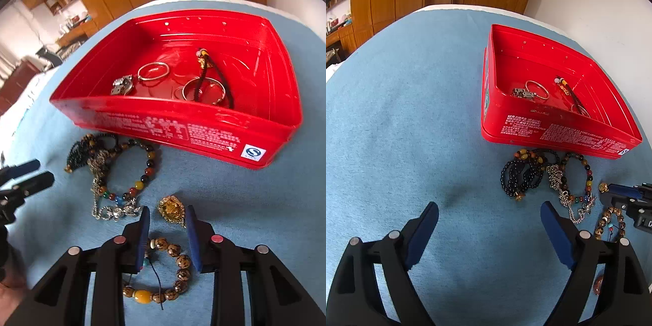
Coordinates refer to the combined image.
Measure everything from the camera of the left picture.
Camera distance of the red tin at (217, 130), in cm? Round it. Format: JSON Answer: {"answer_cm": 9}
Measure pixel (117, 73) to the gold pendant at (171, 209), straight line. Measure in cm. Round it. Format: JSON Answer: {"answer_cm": 22}
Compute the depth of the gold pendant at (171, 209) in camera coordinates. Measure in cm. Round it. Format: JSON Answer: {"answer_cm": 12}
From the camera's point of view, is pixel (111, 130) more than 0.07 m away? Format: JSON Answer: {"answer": true}
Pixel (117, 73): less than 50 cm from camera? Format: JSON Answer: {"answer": true}
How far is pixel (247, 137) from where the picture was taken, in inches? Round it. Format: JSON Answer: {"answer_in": 3}
